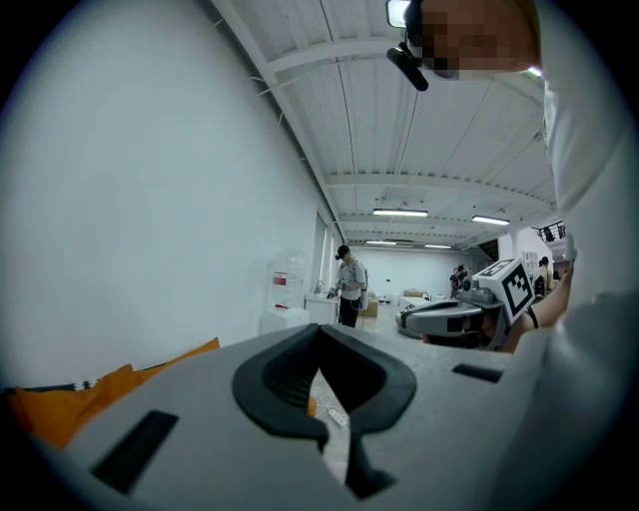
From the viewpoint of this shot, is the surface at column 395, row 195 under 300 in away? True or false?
True

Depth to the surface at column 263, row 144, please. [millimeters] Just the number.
1172

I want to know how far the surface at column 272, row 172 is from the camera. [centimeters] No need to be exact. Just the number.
137

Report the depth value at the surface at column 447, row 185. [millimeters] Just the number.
2053

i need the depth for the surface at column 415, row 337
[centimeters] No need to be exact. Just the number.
255

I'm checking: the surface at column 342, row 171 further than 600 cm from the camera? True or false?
False

